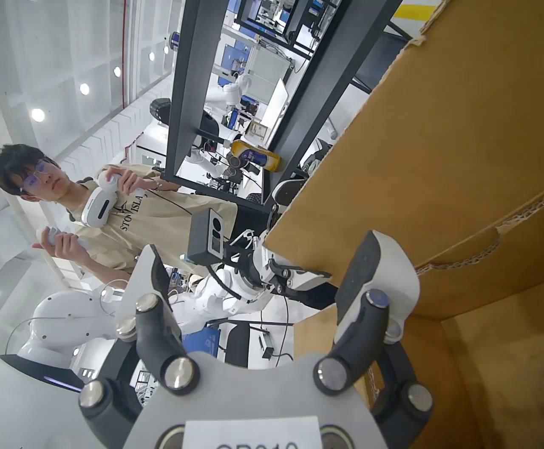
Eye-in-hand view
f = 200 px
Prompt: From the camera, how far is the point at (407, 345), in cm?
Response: About 21.1 cm

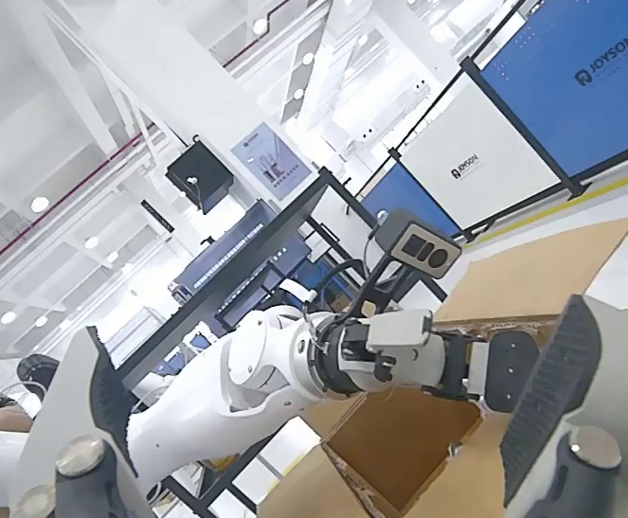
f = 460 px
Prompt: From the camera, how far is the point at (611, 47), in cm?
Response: About 228.0 cm

